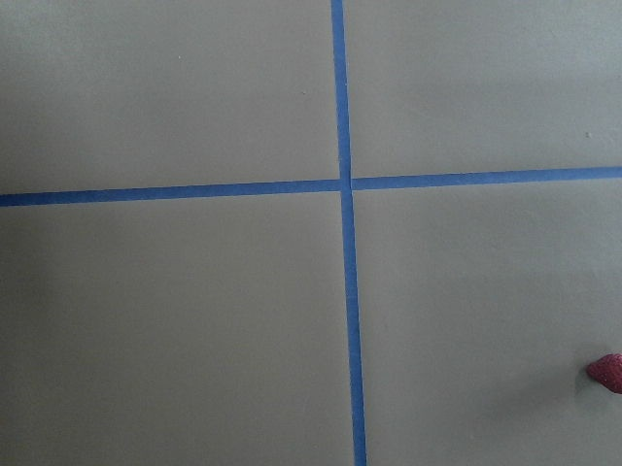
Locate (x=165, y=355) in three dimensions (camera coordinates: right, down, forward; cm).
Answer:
(-11.9, 9.8, 36.8)

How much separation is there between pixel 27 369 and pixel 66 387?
3.5 cm

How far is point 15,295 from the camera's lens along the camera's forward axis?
0.368 metres

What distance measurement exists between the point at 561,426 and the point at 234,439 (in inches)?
10.58

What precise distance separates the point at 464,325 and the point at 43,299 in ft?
1.133

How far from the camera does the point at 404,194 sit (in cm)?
37.6

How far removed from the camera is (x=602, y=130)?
38.0 cm

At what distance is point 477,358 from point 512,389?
3.9 cm

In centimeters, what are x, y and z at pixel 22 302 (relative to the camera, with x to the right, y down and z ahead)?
(-23.6, 5.4, 36.8)

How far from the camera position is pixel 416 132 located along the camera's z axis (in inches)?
14.86

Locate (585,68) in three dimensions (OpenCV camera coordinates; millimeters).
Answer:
(232, -142, 381)

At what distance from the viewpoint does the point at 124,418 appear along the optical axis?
366 mm

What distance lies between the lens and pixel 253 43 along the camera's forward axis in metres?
0.377

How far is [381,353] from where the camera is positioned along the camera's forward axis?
0.372 metres

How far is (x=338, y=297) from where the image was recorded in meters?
0.372

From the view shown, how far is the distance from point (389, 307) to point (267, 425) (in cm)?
13.8

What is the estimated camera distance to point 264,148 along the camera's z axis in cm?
37.5

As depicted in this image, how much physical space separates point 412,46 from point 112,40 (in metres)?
0.250
